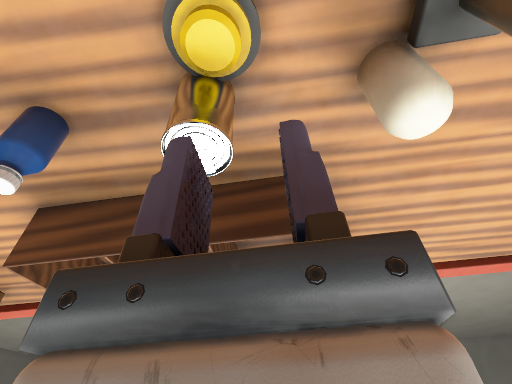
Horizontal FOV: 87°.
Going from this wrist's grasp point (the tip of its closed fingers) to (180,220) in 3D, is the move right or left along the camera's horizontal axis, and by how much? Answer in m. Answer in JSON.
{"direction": "left", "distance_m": 0.020}

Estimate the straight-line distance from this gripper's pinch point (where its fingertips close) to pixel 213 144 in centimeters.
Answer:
6.4

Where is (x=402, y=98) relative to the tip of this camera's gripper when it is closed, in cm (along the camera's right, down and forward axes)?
(9.8, -4.3, 3.9)

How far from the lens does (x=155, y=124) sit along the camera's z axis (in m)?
0.26

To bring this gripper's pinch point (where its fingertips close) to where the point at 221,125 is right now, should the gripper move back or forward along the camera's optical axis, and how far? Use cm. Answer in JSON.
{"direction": "forward", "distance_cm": 5.1}

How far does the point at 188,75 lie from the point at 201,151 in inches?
2.86

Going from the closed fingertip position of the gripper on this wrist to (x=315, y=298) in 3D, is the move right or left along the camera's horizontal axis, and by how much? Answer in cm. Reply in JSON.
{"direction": "right", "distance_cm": 1.9}

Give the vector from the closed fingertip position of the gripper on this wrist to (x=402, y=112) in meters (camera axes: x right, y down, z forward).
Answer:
(0.099, -0.035, 0.041)

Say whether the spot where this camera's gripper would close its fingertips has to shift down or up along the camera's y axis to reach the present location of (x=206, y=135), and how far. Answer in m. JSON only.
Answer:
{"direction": "up", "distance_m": 0.023}

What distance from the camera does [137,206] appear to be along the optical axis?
1.037 ft

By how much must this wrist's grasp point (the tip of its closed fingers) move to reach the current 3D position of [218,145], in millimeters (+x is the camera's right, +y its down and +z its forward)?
(-20, -17, 58)

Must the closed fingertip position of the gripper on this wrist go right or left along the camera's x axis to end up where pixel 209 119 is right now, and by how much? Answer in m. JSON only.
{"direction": "left", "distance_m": 0.024}

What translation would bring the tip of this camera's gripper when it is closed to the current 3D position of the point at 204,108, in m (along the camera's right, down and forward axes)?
(-0.028, -0.041, 0.052)

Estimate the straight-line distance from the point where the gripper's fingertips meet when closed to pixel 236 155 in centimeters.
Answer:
16.1

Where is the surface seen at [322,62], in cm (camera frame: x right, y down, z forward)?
(5.4, -10.4, 21.9)

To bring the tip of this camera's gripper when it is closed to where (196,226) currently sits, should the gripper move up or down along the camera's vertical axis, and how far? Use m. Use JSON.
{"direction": "down", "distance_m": 0.029}

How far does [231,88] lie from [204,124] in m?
0.07

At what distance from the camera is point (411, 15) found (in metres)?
0.20

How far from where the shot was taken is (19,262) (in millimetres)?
288

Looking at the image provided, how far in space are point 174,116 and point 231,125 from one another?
40 millimetres
